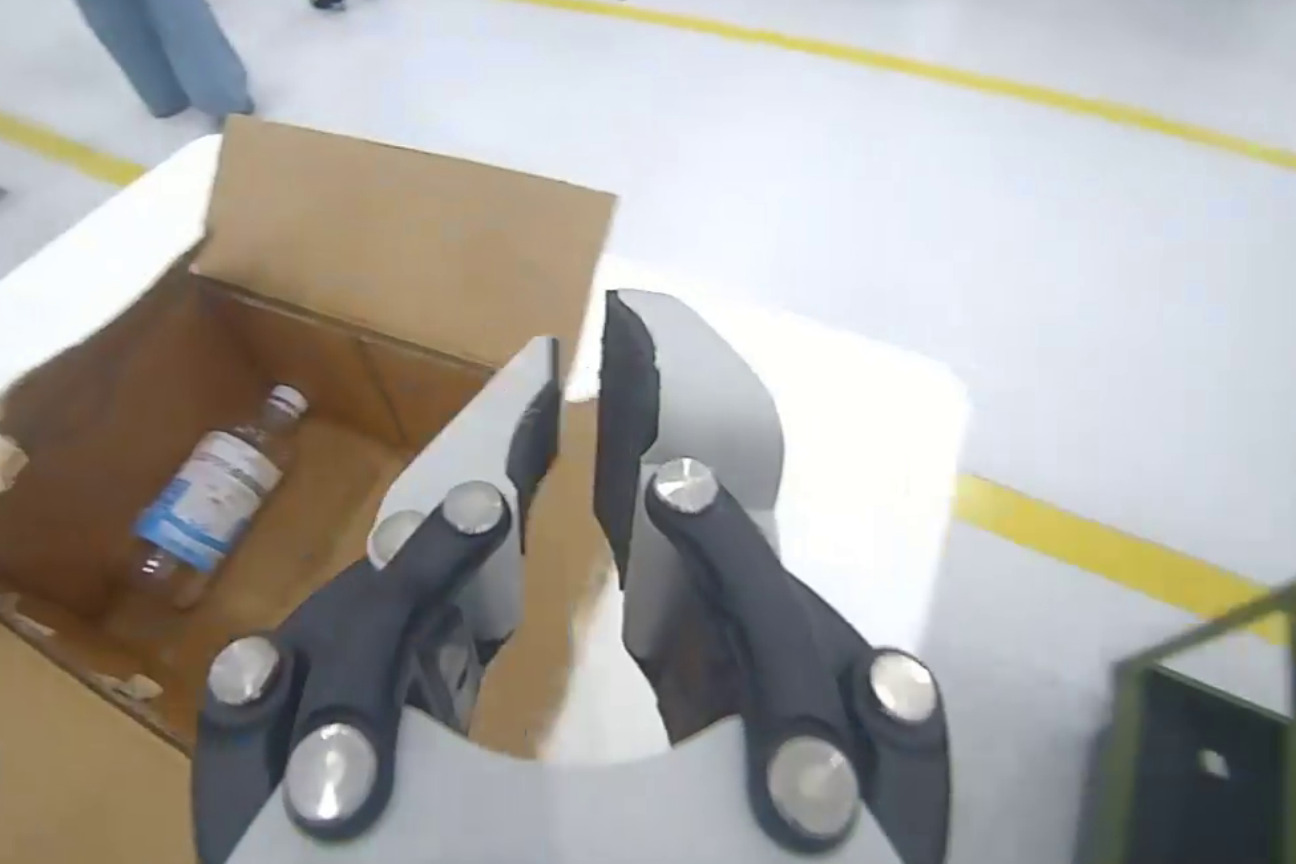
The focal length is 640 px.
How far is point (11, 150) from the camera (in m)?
1.996
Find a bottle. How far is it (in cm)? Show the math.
Location: (217, 492)
Edges: (181, 466), (254, 515)
Apparent size = sqrt((254 - 181)^2 + (515 - 466)^2) = 88 px
Actual size ≈ 6.4 cm
Depth = focal length * actual size / apparent size = 640 * 6.4 / 88 = 46.5 cm
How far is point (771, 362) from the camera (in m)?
0.581
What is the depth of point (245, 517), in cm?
48.5
